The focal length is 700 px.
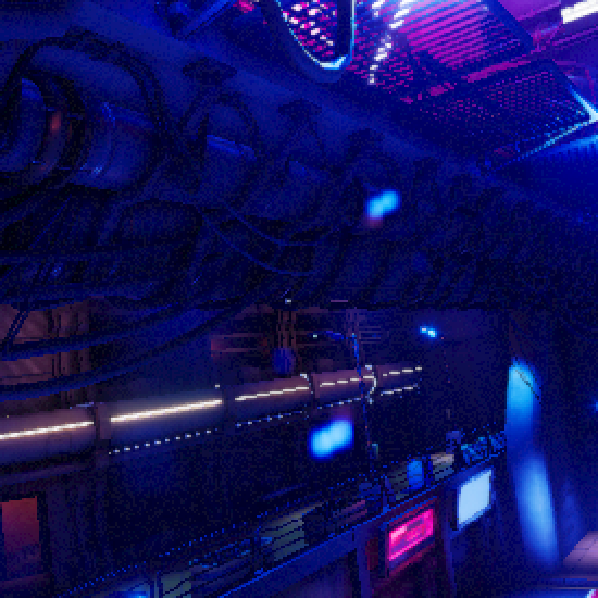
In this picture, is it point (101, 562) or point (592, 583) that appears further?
point (592, 583)

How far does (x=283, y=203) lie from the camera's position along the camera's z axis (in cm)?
934

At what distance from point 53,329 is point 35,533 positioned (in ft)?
17.9

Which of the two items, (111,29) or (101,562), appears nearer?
(111,29)

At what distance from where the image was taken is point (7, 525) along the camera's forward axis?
19.1m

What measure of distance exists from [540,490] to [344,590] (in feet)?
38.0

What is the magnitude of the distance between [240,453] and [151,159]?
63.4 ft

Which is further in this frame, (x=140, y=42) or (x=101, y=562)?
(x=101, y=562)

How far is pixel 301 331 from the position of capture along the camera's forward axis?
2954cm

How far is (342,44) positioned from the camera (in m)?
3.90

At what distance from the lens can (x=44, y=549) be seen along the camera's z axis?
19153 mm

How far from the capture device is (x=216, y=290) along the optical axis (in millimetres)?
8883

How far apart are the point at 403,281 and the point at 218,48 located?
8.21 metres

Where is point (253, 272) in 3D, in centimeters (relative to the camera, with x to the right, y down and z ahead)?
(-62, -38, 1036)

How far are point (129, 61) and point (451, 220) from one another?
7284 mm

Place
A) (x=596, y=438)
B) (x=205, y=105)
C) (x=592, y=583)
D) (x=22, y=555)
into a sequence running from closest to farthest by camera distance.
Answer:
(x=205, y=105), (x=22, y=555), (x=592, y=583), (x=596, y=438)

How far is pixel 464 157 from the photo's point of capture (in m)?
11.8

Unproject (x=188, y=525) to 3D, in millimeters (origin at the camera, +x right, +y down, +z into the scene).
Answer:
(-3453, 7285, 22772)

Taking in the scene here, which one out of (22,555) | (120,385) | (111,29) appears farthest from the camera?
(120,385)

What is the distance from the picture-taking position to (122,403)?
2032cm

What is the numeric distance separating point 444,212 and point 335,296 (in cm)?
251

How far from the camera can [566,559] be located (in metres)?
27.8

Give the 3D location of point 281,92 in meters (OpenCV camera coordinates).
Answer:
(-0.15, -2.27, 7.70)
